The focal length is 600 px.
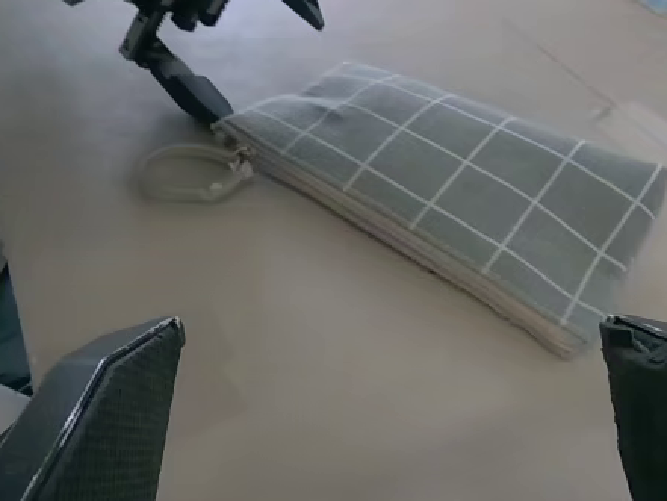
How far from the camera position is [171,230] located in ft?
0.98

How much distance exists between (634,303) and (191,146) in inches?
9.80

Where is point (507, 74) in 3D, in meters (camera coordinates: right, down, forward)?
(0.127, -0.128, 0.440)

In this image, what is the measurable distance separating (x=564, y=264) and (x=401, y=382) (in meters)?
0.11

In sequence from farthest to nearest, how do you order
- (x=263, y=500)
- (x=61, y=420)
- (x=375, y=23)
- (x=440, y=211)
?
(x=375, y=23) > (x=440, y=211) > (x=263, y=500) > (x=61, y=420)

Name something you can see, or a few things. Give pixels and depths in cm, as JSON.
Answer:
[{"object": "pouch", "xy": [465, 206], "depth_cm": 30.3}]

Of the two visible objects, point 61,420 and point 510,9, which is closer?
point 61,420

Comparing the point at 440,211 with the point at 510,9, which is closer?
the point at 440,211

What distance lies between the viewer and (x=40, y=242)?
285mm

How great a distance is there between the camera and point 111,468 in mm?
70

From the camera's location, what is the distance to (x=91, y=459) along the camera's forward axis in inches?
2.56

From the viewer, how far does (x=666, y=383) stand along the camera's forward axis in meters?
0.08

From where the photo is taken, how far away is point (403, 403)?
239 millimetres

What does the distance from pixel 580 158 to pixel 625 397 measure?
0.26m

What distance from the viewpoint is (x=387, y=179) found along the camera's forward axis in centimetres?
31.2

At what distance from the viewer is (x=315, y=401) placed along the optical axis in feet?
0.78

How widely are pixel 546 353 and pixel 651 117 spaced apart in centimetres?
24.4

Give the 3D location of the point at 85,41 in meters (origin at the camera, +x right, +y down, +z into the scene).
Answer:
(-0.172, -0.144, 0.416)
